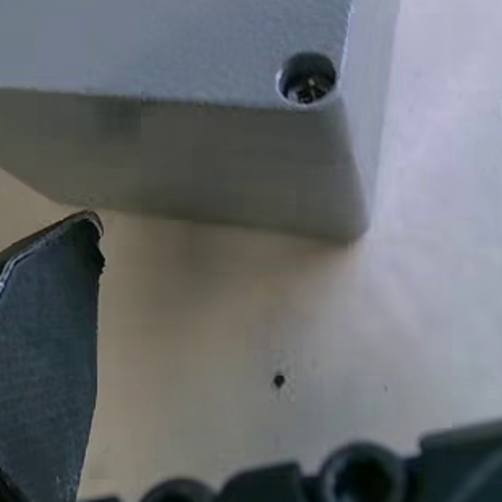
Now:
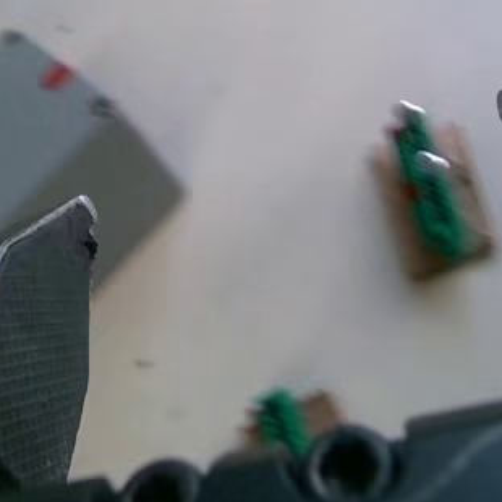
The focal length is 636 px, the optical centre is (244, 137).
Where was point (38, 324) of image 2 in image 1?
on the gripper
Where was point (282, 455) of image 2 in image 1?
on the gripper
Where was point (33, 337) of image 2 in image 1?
on the gripper
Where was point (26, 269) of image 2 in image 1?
on the gripper
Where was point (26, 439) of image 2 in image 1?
on the gripper
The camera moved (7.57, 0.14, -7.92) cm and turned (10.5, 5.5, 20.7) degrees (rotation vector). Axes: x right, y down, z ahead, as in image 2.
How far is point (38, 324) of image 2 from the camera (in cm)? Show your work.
Same point in image 1: it moves with the camera, so can't triangulate
Depth by eye ≈ 8.2 cm
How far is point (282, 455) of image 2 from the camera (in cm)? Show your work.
Same point in image 1: it moves with the camera, so can't triangulate
Depth by eye ≈ 5.4 cm
